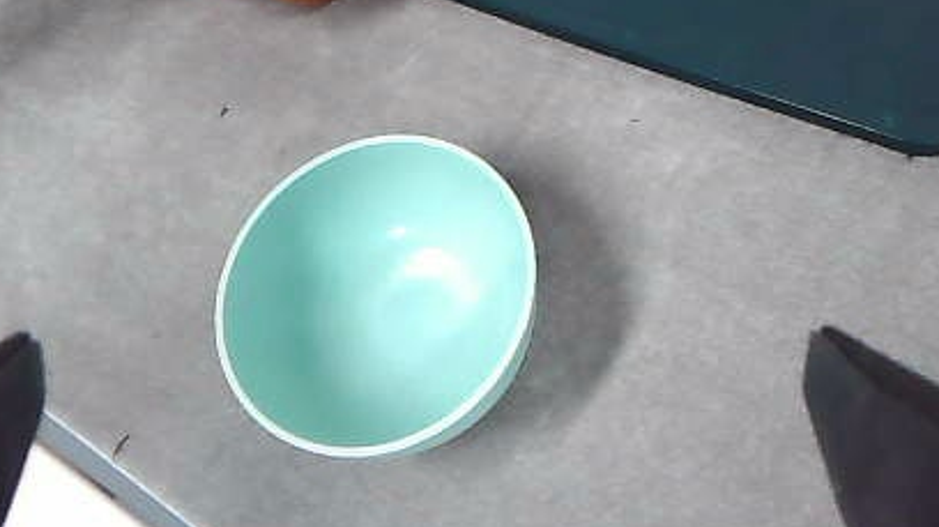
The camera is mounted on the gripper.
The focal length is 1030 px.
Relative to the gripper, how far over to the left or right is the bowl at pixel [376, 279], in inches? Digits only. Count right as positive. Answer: -0.8
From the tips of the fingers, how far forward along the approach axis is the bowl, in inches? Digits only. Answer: 10.4
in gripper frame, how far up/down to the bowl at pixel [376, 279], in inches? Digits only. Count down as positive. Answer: 5.6
